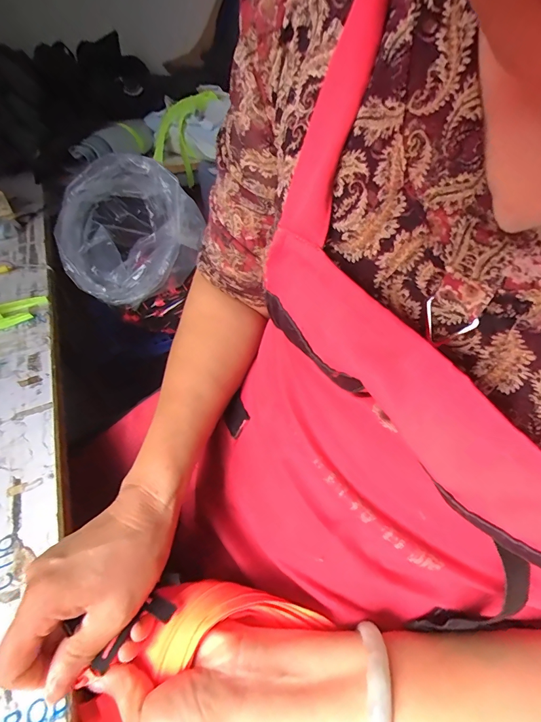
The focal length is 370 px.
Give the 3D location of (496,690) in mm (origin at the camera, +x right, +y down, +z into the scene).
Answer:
(117, 171, 190)

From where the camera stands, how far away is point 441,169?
0.517ft

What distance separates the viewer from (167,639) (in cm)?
24.6

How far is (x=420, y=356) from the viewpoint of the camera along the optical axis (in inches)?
5.93

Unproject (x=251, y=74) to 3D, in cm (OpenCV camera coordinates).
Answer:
(-1.1, -16.2, 20.8)

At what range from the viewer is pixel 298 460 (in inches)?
10.20

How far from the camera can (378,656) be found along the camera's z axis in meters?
0.207

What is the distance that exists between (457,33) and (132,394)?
2.581 feet

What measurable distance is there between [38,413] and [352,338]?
374 millimetres

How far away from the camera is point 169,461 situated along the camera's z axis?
275 millimetres

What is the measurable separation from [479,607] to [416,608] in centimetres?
3.7

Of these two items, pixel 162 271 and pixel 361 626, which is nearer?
pixel 361 626

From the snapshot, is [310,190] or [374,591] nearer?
[310,190]

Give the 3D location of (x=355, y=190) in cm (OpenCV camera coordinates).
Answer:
(4.1, -8.2, 17.7)

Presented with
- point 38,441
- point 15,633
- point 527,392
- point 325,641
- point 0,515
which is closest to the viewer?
point 527,392

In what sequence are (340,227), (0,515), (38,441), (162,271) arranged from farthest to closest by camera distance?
(162,271) > (38,441) > (0,515) > (340,227)

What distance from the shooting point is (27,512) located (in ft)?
1.037

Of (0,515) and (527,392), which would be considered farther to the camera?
(0,515)

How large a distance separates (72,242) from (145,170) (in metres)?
0.181

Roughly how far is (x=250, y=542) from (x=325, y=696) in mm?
115

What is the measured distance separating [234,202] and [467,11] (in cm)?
16.2

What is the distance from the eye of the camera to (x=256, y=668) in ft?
0.736

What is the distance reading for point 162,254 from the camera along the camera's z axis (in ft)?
2.016
